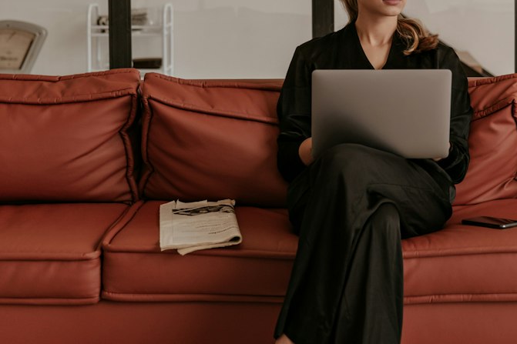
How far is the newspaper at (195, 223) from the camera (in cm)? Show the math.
Edges: (159, 232), (237, 218)
Physical span ~ 20.3 cm
Span in pixels = sqrt((237 - 159)**2 + (232 - 218)**2) = 79 px
Focal length ~ 990 px
Distance from the camera = focal length * physical span / span in pixels = 990 * 20.3 / 79 = 254.4 cm
